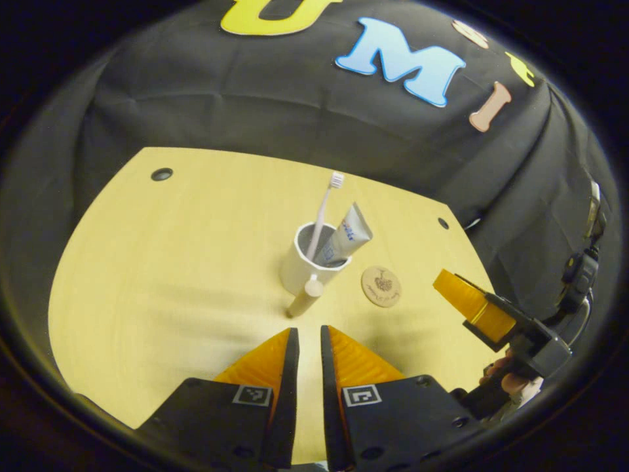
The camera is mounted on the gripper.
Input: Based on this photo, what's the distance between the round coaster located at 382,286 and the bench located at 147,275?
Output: 0.388 m.
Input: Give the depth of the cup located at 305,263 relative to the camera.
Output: 0.237 m.
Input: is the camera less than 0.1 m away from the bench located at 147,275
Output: No.
